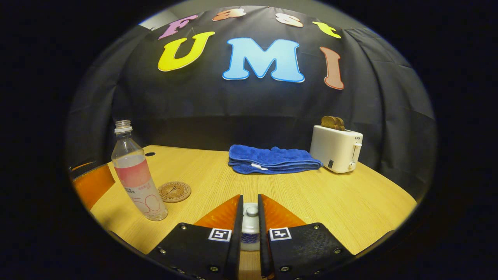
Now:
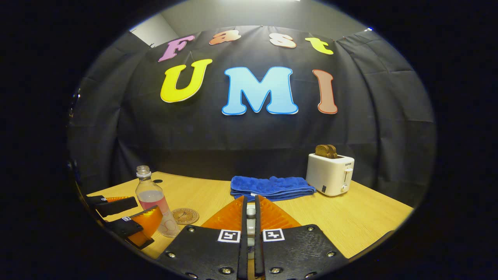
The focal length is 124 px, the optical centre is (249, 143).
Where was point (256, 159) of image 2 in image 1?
[258, 127]
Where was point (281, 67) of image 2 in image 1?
[288, 40]
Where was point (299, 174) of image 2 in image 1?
[302, 147]
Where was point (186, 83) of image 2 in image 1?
[185, 52]
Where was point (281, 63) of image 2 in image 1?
[287, 37]
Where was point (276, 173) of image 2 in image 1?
[277, 144]
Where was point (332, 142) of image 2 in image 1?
[338, 116]
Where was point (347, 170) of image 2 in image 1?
[356, 144]
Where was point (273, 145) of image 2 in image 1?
[277, 114]
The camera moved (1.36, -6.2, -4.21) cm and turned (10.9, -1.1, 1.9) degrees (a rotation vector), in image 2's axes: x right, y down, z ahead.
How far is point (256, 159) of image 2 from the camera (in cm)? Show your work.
In image 1: (258, 127)
Lens distortion: small
With the camera's turn undone = (258, 127) rotated by (-10.9, 1.1, -1.9) degrees = (260, 150)
Shift in y = 150 - 159 = -9 px, too small to triangulate
Depth ≈ 59.2 cm
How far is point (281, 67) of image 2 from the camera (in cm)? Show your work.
In image 1: (288, 40)
Lens distortion: too large to triangulate
Depth ≈ 57.6 cm
